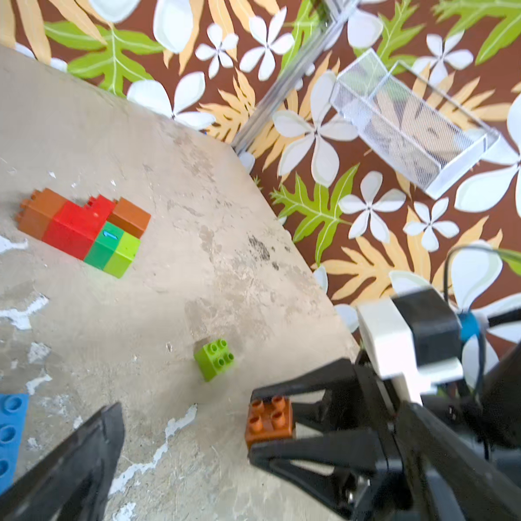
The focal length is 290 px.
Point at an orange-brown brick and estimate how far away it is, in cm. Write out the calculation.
Position in the image: (272, 415)
Endpoints: (247, 425), (292, 417)
Apparent size = √((292 − 247)² + (425 − 417)²) = 46 px
True size ≈ 3.1 cm
Depth = focal length × true size / apparent size = 290 × 3.1 / 46 = 19.5 cm
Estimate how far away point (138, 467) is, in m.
0.23
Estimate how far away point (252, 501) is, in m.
0.27
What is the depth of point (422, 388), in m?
0.16
